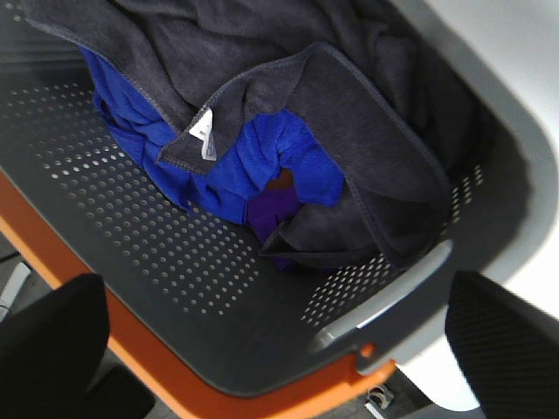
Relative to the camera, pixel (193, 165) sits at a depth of 33 centimeters.
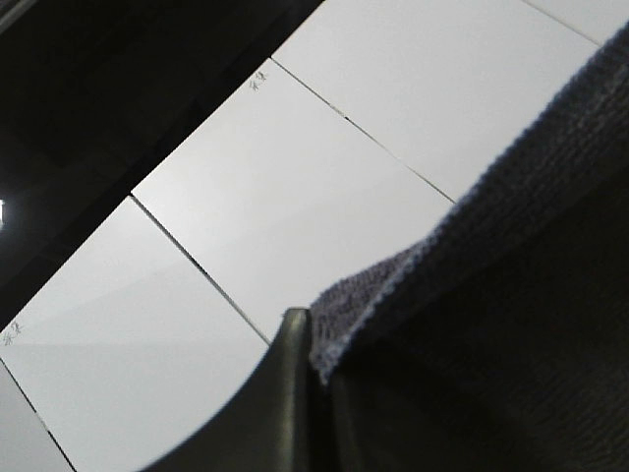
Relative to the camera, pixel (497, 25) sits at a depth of 96 centimeters.
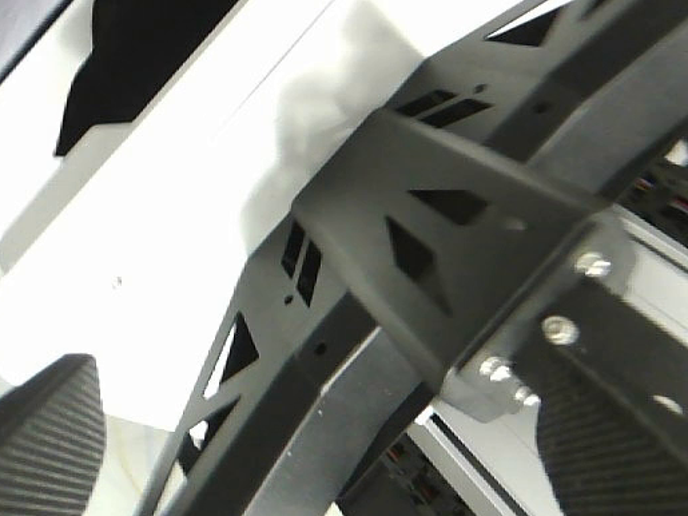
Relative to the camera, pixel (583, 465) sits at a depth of 11 centimeters.
